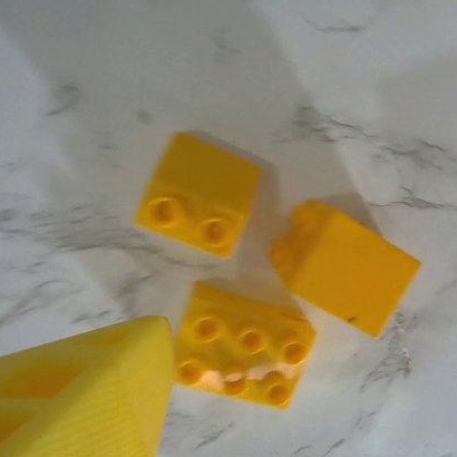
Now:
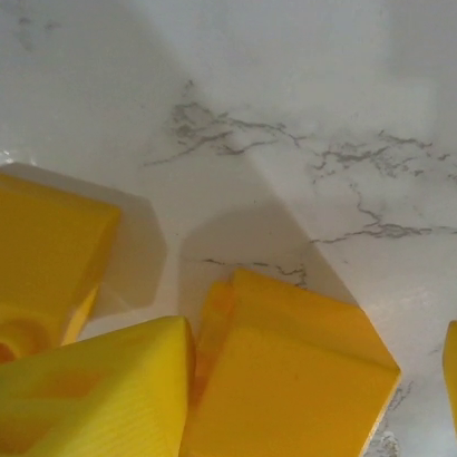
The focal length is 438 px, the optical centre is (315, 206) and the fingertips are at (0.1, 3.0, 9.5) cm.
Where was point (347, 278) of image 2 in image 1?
[390, 232]
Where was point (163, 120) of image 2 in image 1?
[290, 115]
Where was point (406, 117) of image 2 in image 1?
[434, 132]
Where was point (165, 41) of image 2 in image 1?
[299, 68]
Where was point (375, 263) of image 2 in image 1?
[407, 224]
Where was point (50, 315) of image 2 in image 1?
[238, 214]
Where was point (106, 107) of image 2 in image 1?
[259, 103]
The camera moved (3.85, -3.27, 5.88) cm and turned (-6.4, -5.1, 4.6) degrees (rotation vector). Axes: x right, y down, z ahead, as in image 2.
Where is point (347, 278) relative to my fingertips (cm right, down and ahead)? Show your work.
In image 1: (390, 232)
Lens distortion: small
Corrected for the turn = (390, 232) rotated by (6.4, 5.1, -4.6) degrees = (431, 175)
Disparity in y = 175 - 278 = -103 px
Pixels from centre = 175 - 206 = -31 px
Depth = (focal length * move down - pixels from centre * move ahead) / disparity = (438 * (-3.27) - (-31) * 5.88) / (-103) = (-1432.26 - (-182.28)) / (-103) = -1249.98 / (-103) = 12.1 cm
Right of the camera = (x - centre x) * depth / focal length = (347 - 315) * 12.1 / 438 = 0.9 cm
Down from the camera = (y - centre y) * depth / focal length = (278 - 206) * 12.1 / 438 = 2.0 cm
Offset = (right, down, depth) - fingertips = (0.9, 2.0, 12.1) - (0.1, 3.0, 9.5) = (0.8, -1.0, 2.6) cm
Between the fingers? no
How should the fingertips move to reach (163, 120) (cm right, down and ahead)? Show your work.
In image 1: (290, 115)
Lens distortion: small
Corrected for the turn = (290, 115) rotated by (6.4, 5.1, -4.6) degrees = (319, 64)
Disparity in x = 319 - 163 = 156 px
Pixels from centre = 319 - 315 = 4 px
Depth = (focal length * move right - pixels from centre * move ahead) / disparity = (438 * 3.85 - 4 * 5.88) / 156 = (1686.3 - 23.52) / 156 = 1662.78 / 156 = 10.7 cm
Right of the camera = (x - centre x) * depth / focal length = (163 - 315) * 10.7 / 438 = -3.7 cm
Down from the camera = (y - centre y) * depth / focal length = (120 - 206) * 10.7 / 438 = -2.1 cm
Offset = (right, down, depth) - fingertips = (-3.7, -2.1, 10.7) - (0.1, 3.0, 9.5) = (-3.8, -5.1, 1.2) cm
Between the fingers? no
